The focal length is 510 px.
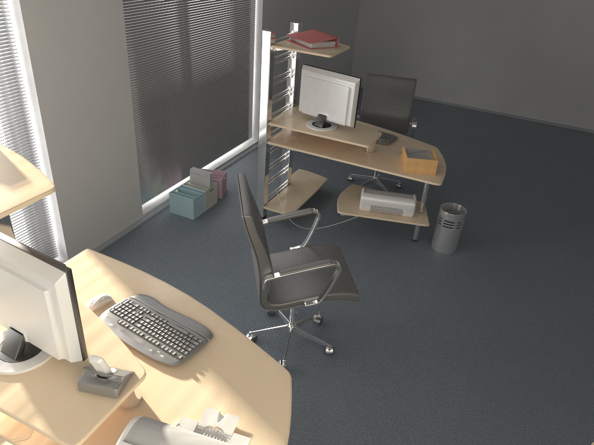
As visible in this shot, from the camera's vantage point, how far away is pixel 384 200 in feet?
13.3

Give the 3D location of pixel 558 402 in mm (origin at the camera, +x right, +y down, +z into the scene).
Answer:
(1493, 1029, 2939)

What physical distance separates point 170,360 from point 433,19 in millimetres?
6888

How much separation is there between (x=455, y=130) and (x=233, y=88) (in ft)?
10.5

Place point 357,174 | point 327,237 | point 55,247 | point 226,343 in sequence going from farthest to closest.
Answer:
point 357,174 > point 327,237 > point 55,247 > point 226,343

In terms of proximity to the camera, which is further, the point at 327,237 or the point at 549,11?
the point at 549,11

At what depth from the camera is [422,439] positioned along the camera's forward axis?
266 cm

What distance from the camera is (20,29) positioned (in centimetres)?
288

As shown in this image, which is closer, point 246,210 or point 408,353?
point 246,210

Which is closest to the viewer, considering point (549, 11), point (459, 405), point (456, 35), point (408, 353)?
point (459, 405)

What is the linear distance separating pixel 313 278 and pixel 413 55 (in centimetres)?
588

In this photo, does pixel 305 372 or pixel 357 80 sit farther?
pixel 357 80

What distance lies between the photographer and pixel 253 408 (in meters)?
1.87

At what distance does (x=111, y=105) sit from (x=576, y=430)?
3.54 m

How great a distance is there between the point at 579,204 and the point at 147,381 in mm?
4774

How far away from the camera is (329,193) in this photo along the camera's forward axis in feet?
16.4

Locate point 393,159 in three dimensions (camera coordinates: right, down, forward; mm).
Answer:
(742, -484, 3953)

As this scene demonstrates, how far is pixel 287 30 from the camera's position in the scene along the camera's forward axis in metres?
5.81

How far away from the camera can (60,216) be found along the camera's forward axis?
3482mm

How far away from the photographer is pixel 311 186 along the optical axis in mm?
4784

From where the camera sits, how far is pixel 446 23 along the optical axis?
24.2 ft

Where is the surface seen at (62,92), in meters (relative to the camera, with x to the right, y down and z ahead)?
(-1.46, -0.81, 3.22)

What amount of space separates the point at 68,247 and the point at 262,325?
1.50 m
